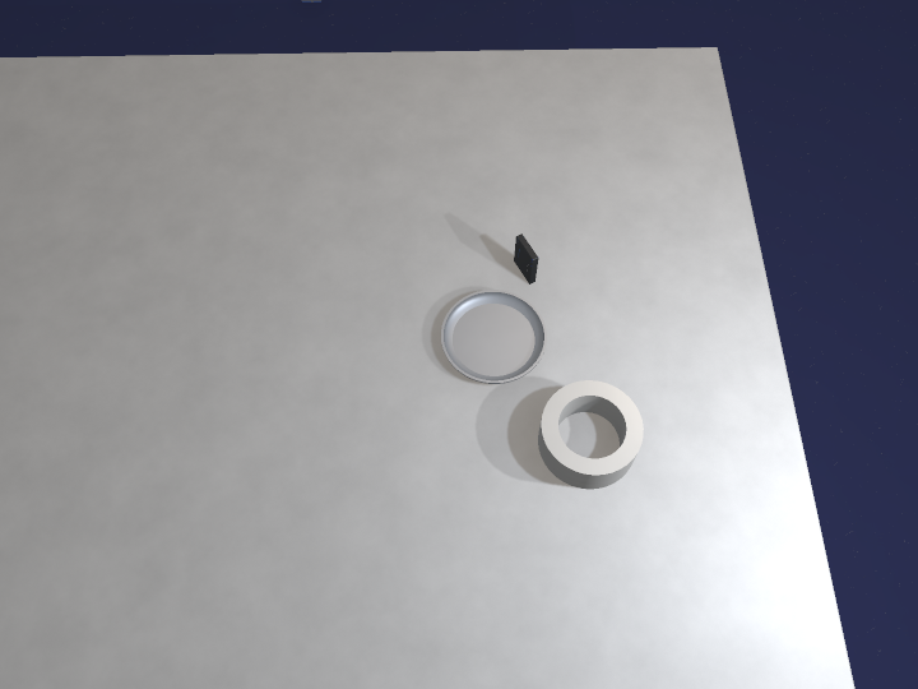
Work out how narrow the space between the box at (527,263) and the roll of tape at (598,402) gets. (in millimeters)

166

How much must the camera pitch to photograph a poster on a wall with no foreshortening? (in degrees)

62

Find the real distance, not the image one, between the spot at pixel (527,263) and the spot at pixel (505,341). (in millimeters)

102

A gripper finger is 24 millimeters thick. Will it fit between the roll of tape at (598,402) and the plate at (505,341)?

Yes.

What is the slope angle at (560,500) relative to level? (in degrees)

0

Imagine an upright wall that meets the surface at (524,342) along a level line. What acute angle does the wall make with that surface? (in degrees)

90

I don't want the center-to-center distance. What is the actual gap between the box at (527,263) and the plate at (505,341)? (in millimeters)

29

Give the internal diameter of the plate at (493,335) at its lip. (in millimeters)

124

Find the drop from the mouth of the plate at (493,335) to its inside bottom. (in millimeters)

11

